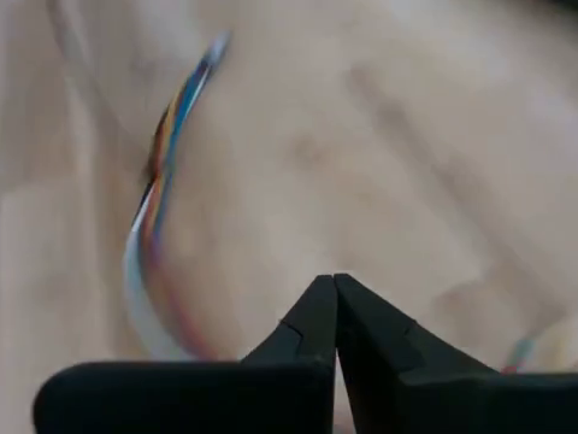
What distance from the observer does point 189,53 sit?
28.9 centimetres

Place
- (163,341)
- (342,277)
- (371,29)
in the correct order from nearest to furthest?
(342,277), (163,341), (371,29)

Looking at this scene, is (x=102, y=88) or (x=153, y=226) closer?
(x=153, y=226)

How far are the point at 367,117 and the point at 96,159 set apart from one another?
165mm

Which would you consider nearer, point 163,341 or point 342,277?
point 342,277

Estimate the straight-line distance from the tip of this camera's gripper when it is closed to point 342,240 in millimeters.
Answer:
85

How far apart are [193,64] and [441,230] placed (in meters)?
0.205

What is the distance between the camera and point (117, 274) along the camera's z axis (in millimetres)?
190

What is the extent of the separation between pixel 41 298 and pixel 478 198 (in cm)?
22.2

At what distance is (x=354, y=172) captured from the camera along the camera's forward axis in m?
0.217

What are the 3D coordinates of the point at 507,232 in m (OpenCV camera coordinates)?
(0.108, 0.007, 0.190)

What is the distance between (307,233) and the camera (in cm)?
19.6

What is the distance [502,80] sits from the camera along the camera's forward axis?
254 millimetres

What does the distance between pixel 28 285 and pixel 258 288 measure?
11.2 centimetres

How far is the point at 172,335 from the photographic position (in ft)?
0.561

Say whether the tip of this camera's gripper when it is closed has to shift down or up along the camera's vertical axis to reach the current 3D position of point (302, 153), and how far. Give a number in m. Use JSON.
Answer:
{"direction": "up", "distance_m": 0.055}

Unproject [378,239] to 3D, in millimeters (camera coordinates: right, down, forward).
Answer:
(44, 11, 192)

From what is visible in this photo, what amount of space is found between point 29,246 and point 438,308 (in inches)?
8.02

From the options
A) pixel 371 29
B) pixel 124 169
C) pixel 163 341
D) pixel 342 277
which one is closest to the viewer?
pixel 342 277

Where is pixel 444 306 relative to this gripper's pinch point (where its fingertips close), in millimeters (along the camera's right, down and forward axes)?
(56, 21, 62)

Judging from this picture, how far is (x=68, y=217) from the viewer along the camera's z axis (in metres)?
0.211

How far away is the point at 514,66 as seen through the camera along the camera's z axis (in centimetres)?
26.1

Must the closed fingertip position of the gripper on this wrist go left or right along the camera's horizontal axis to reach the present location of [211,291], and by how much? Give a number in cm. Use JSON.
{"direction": "left", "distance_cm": 4.9}

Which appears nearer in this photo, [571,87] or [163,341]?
[163,341]

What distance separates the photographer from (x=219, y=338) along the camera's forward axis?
169 millimetres

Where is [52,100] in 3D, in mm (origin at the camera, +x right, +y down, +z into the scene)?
(-161, -79, 267)

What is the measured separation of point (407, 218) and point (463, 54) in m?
0.150
